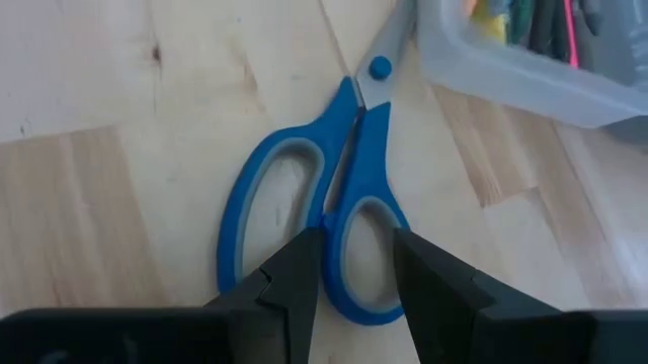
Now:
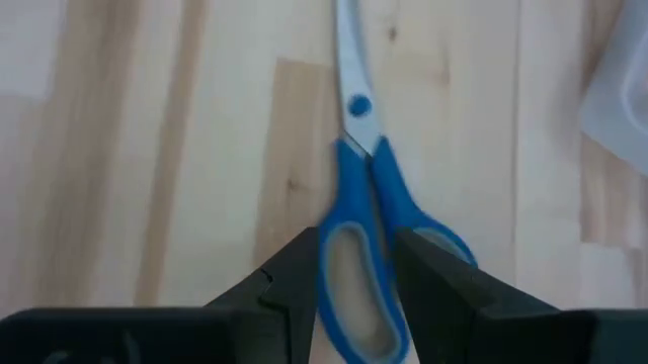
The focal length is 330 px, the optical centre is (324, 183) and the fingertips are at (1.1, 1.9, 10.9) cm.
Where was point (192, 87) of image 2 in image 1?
out of view
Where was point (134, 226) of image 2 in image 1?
out of view
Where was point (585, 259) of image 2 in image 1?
[493, 222]
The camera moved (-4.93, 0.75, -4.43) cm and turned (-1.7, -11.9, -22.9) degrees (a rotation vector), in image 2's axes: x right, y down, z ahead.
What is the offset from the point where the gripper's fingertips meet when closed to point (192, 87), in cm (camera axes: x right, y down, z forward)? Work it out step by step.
Match in image 1: out of view, so can't triangulate
Depth by eye ≈ 14.3 cm
Right of the camera = (x − centre x) × depth / focal length = (192 − 324) × 14.3 / 330 = -5.7 cm
Down from the camera = (y − centre y) × depth / focal length = (87 − 183) × 14.3 / 330 = -4.2 cm
From the fingertips = (right, down, depth) − fingertips = (-5.7, -4.2, 14.3) − (1.1, 1.9, 10.9) = (-6.8, -6.1, 3.4) cm
Would closing now pinch that exact spot? no
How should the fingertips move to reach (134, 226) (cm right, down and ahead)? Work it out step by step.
Match in image 1: out of view, so can't triangulate
Depth by eye ≈ 13.2 cm
Right of the camera = (x − centre x) × depth / focal length = (134 − 324) × 13.2 / 330 = -7.6 cm
Down from the camera = (y − centre y) × depth / focal length = (226 − 183) × 13.2 / 330 = 1.7 cm
From the fingertips = (right, down, depth) − fingertips = (-7.6, 1.7, 13.2) − (1.1, 1.9, 10.9) = (-8.7, -0.2, 2.3) cm
Would closing now pinch that exact spot? no
